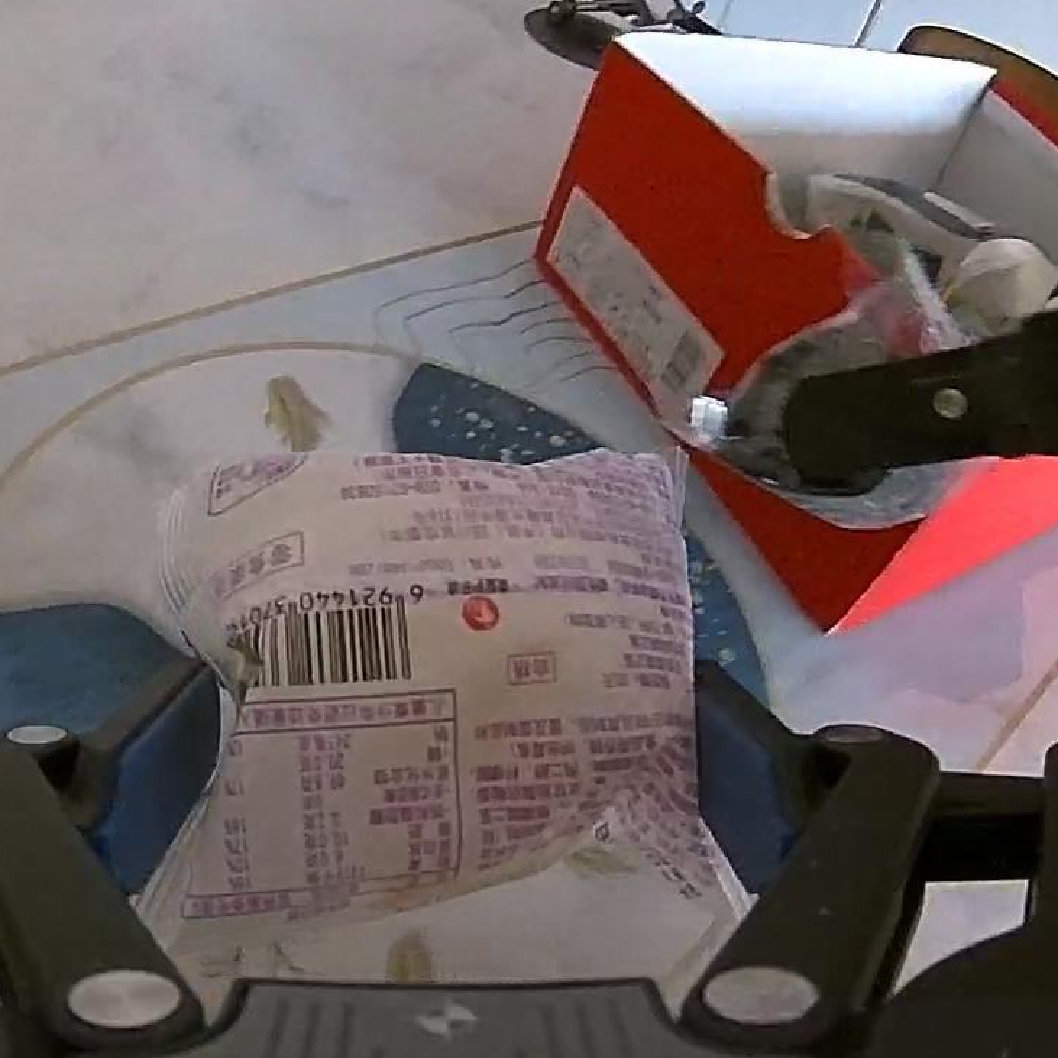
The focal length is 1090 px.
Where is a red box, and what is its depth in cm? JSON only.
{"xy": [659, 242], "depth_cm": 38.9}
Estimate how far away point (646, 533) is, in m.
0.146
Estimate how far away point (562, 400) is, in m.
0.400
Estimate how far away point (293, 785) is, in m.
0.122
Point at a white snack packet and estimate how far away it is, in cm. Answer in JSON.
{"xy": [458, 654], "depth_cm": 12.7}
